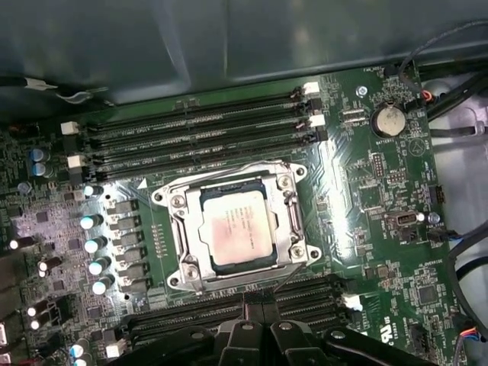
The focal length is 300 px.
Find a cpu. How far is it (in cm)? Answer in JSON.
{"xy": [235, 229], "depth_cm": 19.1}
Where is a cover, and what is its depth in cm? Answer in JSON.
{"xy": [284, 221], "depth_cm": 19.5}
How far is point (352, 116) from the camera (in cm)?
20.5
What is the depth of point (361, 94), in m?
0.204
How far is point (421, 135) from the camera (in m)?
0.209
